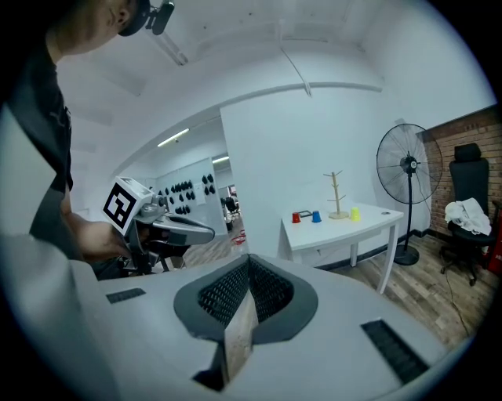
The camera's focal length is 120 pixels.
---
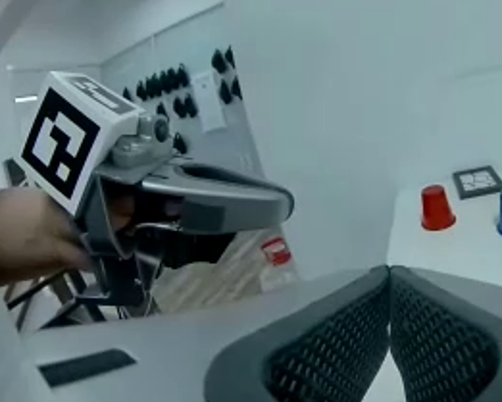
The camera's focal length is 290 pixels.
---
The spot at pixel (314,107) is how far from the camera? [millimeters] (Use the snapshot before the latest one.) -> By my estimate, the spot at pixel (314,107) is 996 mm from the camera.
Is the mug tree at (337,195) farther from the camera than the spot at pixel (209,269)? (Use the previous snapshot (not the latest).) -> Yes
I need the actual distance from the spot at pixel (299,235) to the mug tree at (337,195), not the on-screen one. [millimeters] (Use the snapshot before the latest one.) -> The direct distance between the spot at pixel (299,235) and the mug tree at (337,195) works out to 449 mm.
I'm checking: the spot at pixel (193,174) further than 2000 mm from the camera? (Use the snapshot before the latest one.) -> Yes
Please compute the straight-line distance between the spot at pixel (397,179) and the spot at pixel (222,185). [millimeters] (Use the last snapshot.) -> The actual distance between the spot at pixel (397,179) and the spot at pixel (222,185) is close to 686 mm.
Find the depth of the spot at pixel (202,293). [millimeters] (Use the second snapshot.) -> In camera coordinates, the spot at pixel (202,293) has a depth of 2269 mm.
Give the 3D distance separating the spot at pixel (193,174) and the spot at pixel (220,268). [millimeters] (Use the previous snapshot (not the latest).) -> Straight-line distance, the spot at pixel (193,174) to the spot at pixel (220,268): 3792 mm.
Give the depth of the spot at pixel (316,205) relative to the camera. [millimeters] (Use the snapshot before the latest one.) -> The z-distance from the camera to the spot at pixel (316,205) is 1105 mm.
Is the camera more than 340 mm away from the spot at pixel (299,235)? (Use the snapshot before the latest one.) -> Yes
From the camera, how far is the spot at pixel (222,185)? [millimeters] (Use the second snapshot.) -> From where the picture was taken, the spot at pixel (222,185) is about 207 mm away.
